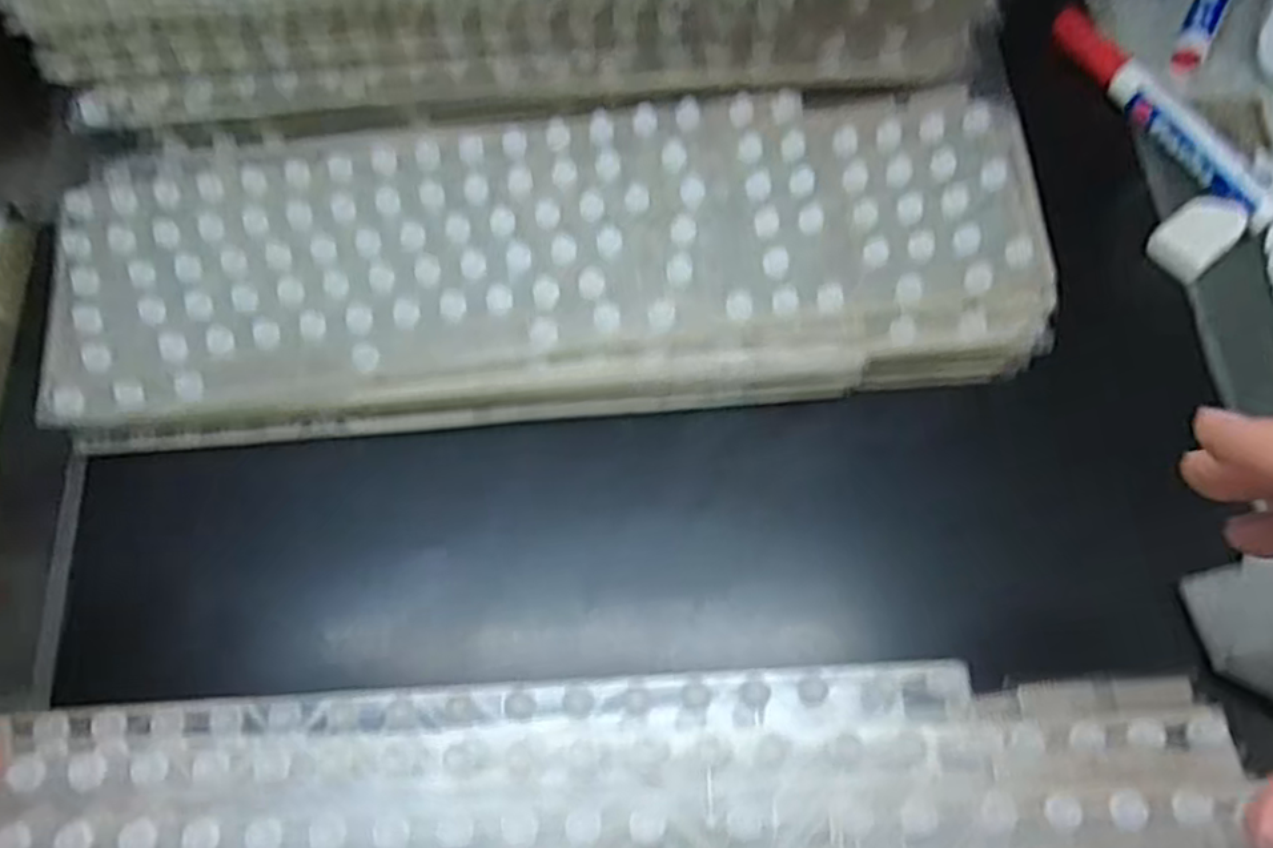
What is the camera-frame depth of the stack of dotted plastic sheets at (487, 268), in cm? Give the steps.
Edge pixels: (54, 299), (1044, 224)
Actual span across the view ≈ 42.5 cm
Span in the image = sqrt((1044 - 54)^2 + (299 - 224)^2) = 993 px
Focal length ≈ 880 px
Distance from the camera = focal length * actual span / span in the image = 880 * 42.5 / 993 = 37.7 cm
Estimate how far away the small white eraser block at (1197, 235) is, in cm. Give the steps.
Edge pixels: (1160, 268), (1235, 202)
Actual span across the view ≈ 4.4 cm
Span in the image = sqrt((1235 - 1160)^2 + (268 - 202)^2) = 100 px
Distance from the camera = focal length * actual span / span in the image = 880 * 4.4 / 100 = 38.7 cm
